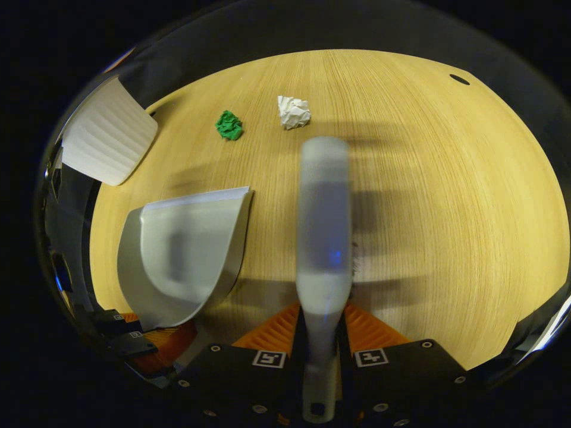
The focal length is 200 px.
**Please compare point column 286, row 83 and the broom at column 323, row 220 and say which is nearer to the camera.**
broom at column 323, row 220

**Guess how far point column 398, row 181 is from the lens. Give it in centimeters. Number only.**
16.2

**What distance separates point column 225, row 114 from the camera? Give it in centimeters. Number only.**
23.0

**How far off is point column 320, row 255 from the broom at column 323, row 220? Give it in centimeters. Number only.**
2.4

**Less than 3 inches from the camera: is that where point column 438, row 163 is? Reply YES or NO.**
NO

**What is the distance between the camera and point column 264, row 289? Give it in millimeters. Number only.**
169

